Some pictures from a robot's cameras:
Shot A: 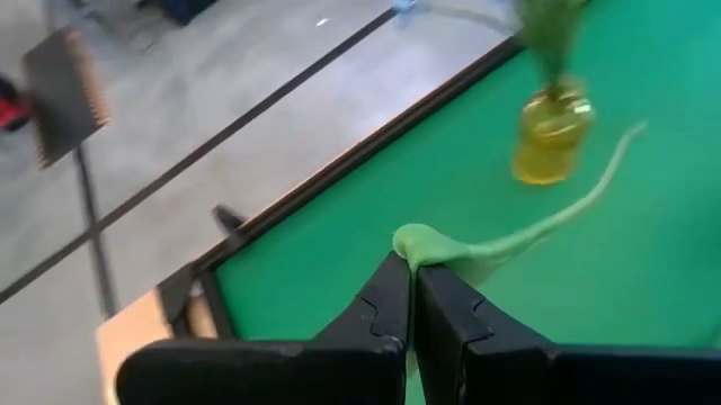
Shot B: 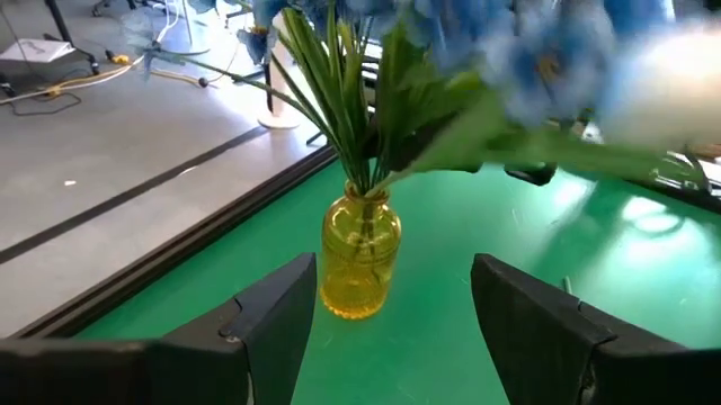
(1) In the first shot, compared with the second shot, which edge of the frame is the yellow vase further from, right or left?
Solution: left
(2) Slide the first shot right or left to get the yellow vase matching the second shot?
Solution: left
